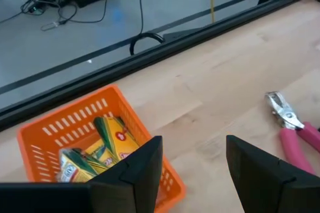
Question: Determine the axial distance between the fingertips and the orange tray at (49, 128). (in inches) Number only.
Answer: 3.9

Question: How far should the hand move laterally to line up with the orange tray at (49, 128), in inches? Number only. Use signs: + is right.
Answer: -6.0

